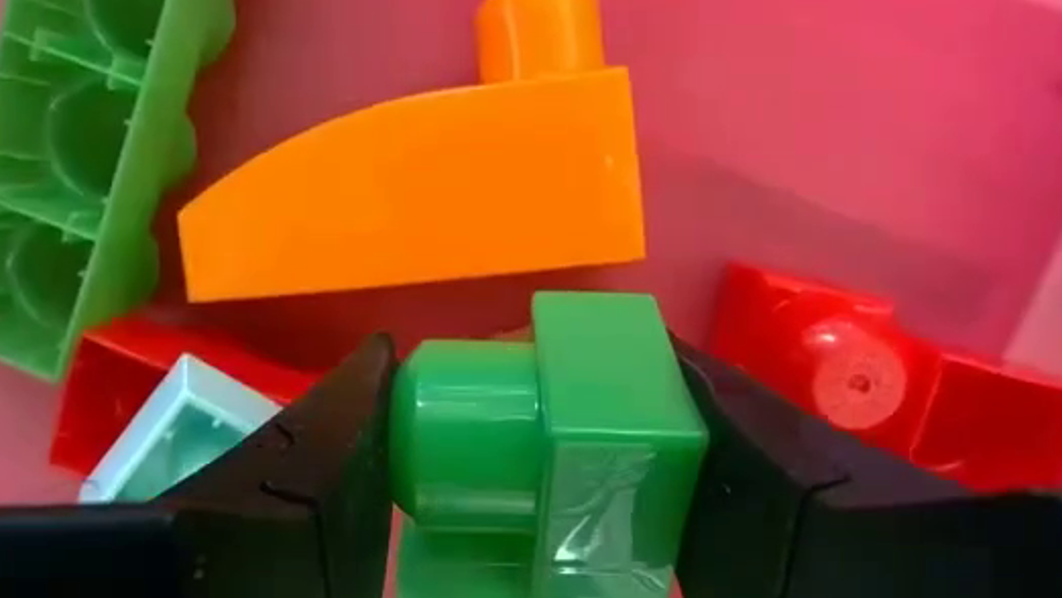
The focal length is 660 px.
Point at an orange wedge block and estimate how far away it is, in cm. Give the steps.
Location: (420, 200)
Opposite edges: (261, 153), (634, 114)
Size in pixels = √((634 − 261)² + (153 − 114)²) = 375 px
Physical size ≈ 7.4 cm
Distance = focal length × physical size ÷ size in pixels = 660 × 7.4 ÷ 375 = 13.0 cm
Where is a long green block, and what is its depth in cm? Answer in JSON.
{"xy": [76, 118], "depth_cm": 14.4}
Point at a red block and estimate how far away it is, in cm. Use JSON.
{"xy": [847, 383], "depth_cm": 12.9}
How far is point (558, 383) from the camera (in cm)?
8.4
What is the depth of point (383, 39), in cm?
16.2
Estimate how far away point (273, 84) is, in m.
0.165
